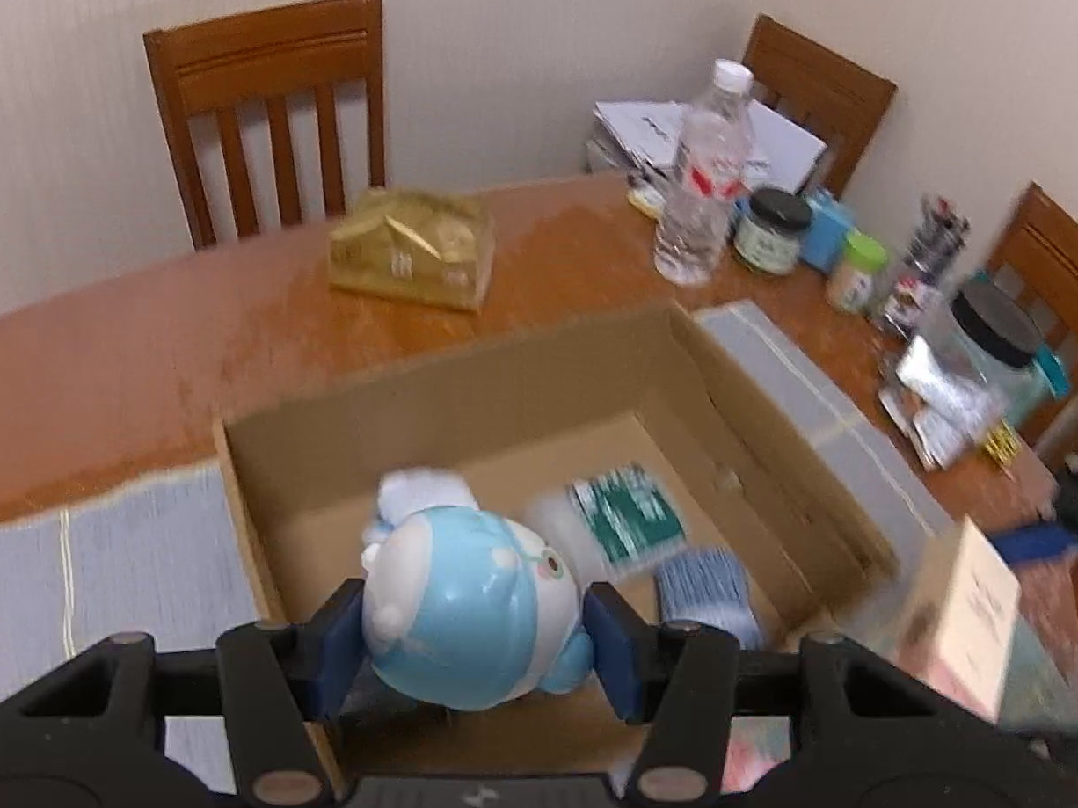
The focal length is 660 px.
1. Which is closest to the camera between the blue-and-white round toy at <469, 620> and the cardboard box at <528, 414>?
blue-and-white round toy
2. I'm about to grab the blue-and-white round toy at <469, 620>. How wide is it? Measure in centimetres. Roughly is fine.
4
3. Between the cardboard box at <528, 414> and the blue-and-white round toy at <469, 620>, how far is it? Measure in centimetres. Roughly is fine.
30
